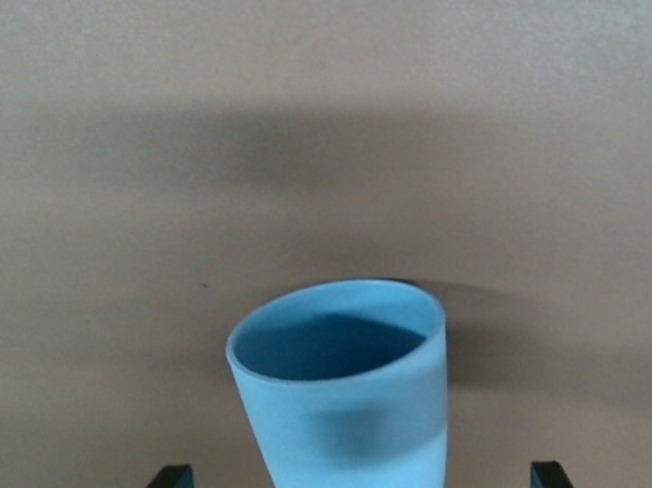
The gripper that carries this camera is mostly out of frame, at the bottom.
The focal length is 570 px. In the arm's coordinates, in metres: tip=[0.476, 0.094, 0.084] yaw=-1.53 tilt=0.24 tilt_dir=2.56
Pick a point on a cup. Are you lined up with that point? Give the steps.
Cup: pixel (351, 428)
Going straight down, the gripper lands at: (383, 410)
Error right in the image ≈ -0.010 m
Error up in the image ≈ -0.006 m
Image right, in the arm's axes = (cos(yaw), sin(yaw)) = (cos(-1.53), sin(-1.53)) = (0.041, -0.999)
Image up, in the arm's axes = (-sin(yaw), cos(yaw)) = (0.999, 0.041)
Move = error right × image right + error up × image up = -0.010 × (0.041, -0.999) + (-0.006) × (0.999, 0.041) = (-0.006, 0.010) m
New position = tip + move = (0.476, 0.094) + (-0.006, 0.010) = (0.470, 0.104) m
Length of the move = √((-0.006)² + 0.010²) = 0.012 m
Lined up (within 0.02 m)? 0.012 < 0.02, so yes
